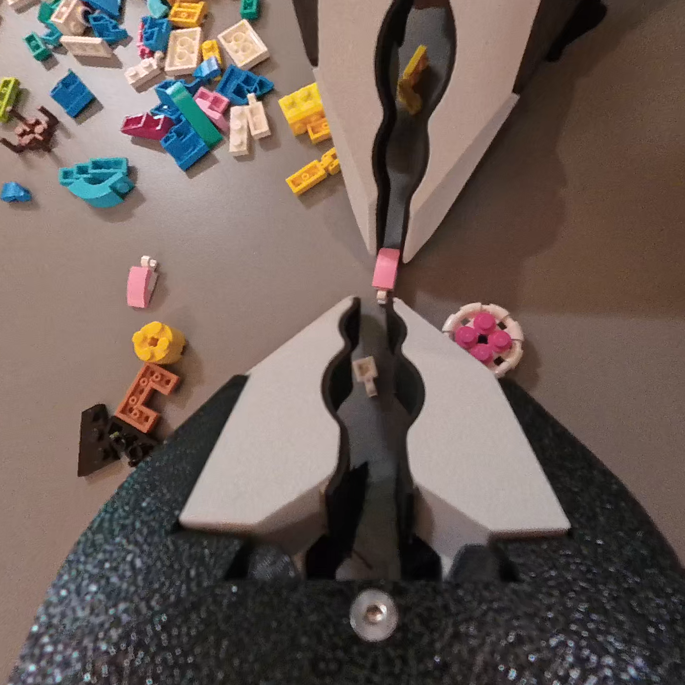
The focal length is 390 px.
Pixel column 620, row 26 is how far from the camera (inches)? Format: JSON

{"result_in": 6.3}

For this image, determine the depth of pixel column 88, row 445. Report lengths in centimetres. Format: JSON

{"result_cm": 16.2}

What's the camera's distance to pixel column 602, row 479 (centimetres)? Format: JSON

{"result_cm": 6.8}

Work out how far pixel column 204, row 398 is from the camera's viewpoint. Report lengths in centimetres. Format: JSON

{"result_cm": 16.1}

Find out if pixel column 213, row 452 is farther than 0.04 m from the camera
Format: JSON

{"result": true}

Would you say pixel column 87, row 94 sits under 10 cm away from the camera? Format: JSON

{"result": false}

